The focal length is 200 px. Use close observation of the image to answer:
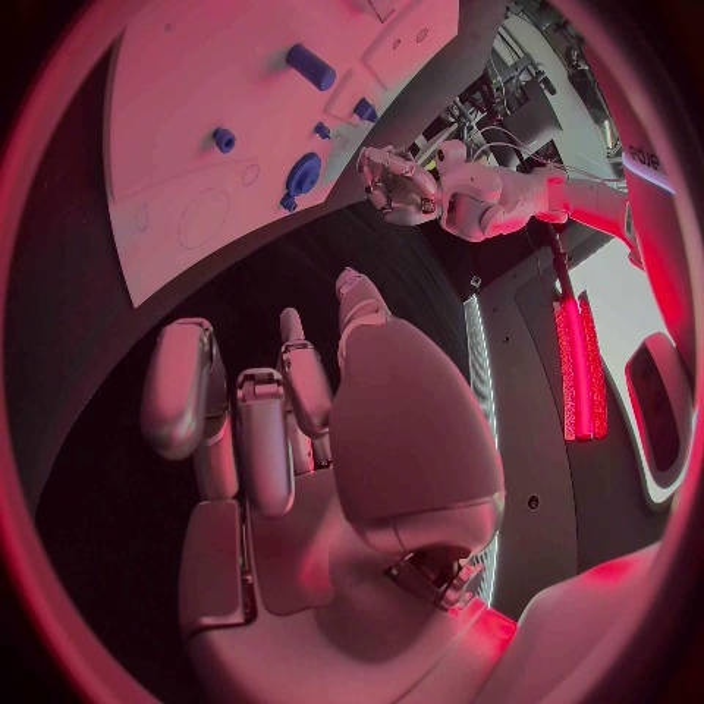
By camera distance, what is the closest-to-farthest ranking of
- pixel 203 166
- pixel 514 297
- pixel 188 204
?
pixel 203 166 → pixel 188 204 → pixel 514 297

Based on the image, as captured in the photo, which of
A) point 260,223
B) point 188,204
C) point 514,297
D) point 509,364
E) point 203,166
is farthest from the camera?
point 514,297

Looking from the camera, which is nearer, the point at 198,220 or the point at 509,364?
the point at 198,220

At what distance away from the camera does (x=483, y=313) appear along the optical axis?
2083 millimetres

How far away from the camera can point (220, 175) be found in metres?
0.134

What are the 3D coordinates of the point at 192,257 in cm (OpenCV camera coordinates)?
(-18.1, -8.9, 18.0)

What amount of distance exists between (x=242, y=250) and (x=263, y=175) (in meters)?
0.139

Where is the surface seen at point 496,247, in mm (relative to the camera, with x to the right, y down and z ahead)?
(1978, -1104, 2026)

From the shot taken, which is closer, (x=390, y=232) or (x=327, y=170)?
(x=327, y=170)

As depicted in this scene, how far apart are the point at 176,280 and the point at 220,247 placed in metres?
0.069

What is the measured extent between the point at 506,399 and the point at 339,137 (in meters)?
1.788

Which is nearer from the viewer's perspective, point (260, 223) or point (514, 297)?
point (260, 223)

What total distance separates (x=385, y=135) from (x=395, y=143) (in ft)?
0.358

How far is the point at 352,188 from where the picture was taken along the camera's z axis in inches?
20.03

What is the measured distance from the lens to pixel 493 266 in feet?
7.012

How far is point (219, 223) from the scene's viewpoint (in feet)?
0.602

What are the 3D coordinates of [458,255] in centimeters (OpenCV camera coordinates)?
(146.0, -100.2, 222.8)

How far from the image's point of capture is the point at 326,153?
25.3 cm

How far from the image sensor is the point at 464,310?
7.972 feet

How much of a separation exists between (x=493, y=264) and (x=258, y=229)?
9.556 feet

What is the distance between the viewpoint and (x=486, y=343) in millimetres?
1801

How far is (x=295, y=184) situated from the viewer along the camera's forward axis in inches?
9.38

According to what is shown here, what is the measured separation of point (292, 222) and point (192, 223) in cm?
27.1
